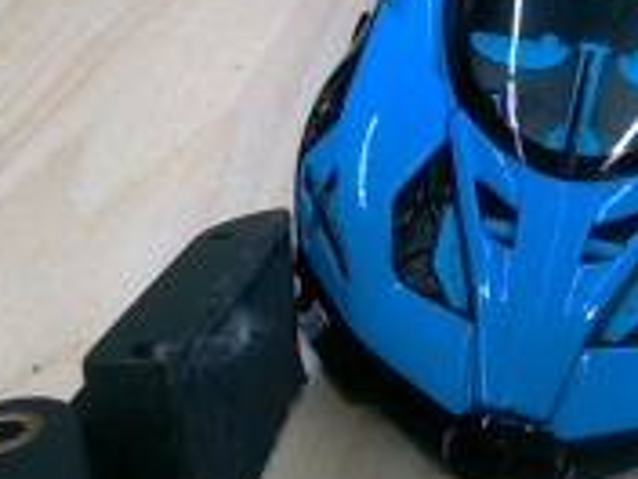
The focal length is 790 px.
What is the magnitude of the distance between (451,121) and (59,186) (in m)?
0.07

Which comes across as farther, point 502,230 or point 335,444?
point 335,444

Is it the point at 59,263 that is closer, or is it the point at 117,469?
the point at 117,469

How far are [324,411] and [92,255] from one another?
0.05 m

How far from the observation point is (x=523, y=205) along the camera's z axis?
81 mm

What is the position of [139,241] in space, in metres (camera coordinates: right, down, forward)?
(-0.027, 0.000, 0.129)

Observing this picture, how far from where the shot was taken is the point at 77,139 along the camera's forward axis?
142mm

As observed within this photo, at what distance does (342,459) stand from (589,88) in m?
0.06

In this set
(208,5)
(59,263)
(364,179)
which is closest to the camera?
(364,179)

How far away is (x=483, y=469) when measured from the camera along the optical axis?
79 mm

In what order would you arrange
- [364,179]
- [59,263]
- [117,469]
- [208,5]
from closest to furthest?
[117,469] < [364,179] < [59,263] < [208,5]

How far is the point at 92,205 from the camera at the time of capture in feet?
0.44

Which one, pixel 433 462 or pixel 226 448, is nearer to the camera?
pixel 226 448

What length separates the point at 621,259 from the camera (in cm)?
7.7

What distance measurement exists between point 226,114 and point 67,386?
0.05m

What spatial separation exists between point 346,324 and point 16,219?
2.84 inches

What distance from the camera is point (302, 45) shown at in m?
0.14

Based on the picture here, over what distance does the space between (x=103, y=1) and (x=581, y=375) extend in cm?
12.1

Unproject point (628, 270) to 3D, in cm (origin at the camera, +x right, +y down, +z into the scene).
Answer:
(3.1, 0.3, 7.6)

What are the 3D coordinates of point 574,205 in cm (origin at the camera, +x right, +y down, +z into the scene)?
(2.7, -0.4, 7.9)

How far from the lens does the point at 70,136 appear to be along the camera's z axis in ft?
0.47

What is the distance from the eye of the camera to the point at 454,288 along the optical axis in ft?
0.27

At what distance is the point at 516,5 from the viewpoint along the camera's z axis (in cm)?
9.0
